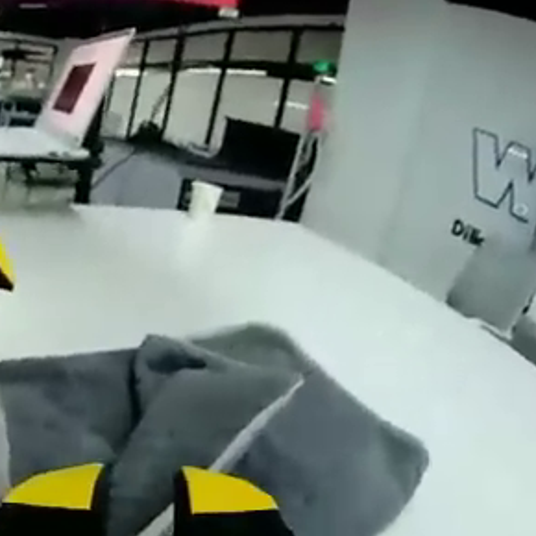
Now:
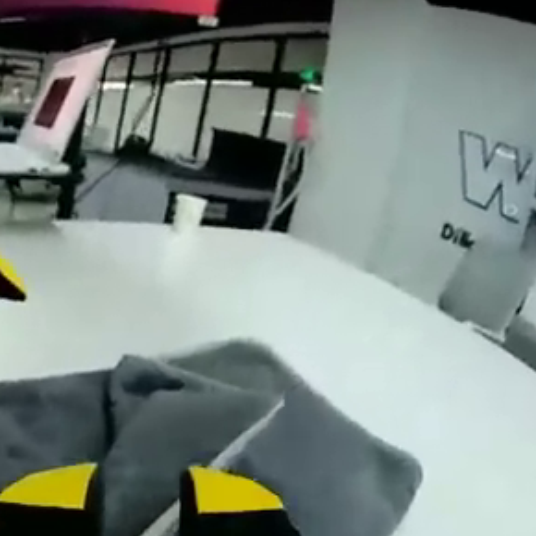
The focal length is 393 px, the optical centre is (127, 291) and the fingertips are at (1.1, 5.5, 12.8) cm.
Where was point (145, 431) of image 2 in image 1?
[170, 407]
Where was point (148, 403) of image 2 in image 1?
[172, 382]
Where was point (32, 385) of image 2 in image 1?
[58, 362]
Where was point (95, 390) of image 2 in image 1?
[120, 369]
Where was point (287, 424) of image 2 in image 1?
[303, 404]
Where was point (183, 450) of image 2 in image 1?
[208, 425]
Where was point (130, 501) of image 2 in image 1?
[161, 472]
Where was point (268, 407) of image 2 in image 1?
[287, 386]
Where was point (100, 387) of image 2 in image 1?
[126, 365]
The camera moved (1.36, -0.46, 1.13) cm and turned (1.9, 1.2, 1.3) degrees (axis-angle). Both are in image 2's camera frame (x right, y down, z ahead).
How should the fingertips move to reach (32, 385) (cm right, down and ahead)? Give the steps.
Same point in image 1: (58, 362)
Lens distortion: too large to triangulate
Depth by eye ~ 29.1 cm
Right of the camera ~ -7.3 cm
Down from the camera ~ 7.3 cm
From the fingertips = (right, down, depth) - fingertips = (-7.3, 7.3, 29.1) - (1.1, 5.5, 12.8) = (-8.4, 1.8, 16.3) cm
Between the fingers? no
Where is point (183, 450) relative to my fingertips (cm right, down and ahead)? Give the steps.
Same point in image 1: (208, 425)
Lens distortion: large, but it mostly cancels out here
Without the rotation = (208, 425) rotated by (-1.9, -1.2, -1.3) degrees = (204, 437)
Disparity in x = 204 - 183 = 21 px
Pixels from centre = 204 - 127 = 77 px
Depth = (focal length * move right - pixels from centre * move ahead) / disparity = (393 * 1.36 - 77 * 1.13) / 21 = (534.48 - 87.01) / 21 = 447.47 / 21 = 21.3 cm
Right of the camera ~ 3.3 cm
Down from the camera ~ 9.2 cm
From the fingertips = (right, down, depth) - fingertips = (3.3, 9.2, 21.3) - (1.1, 5.5, 12.8) = (2.2, 3.7, 8.5) cm
Between the fingers? no
